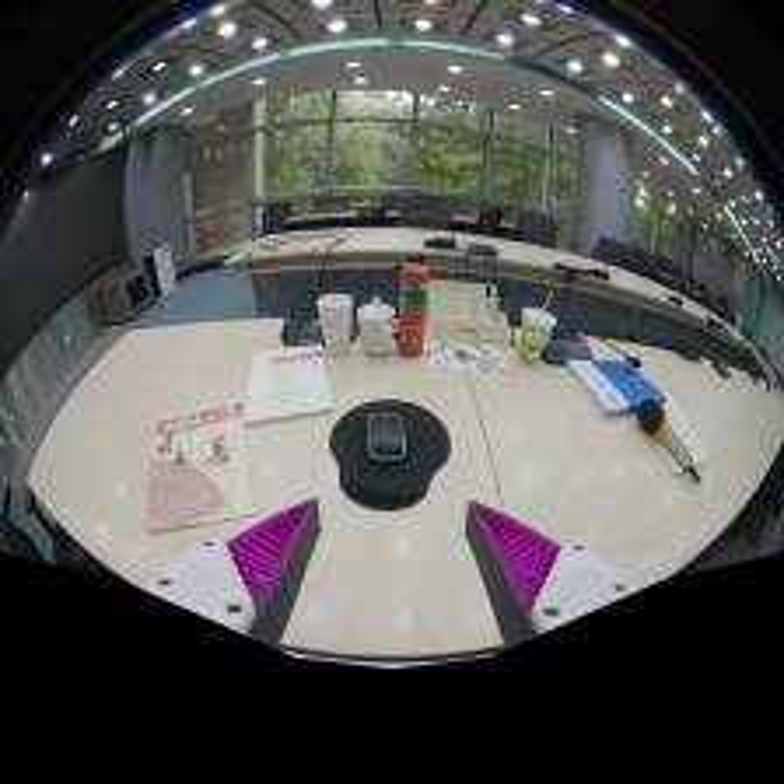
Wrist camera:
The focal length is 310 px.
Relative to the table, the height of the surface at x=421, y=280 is 19.8 centimetres.
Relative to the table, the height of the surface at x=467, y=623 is 0.0 centimetres.
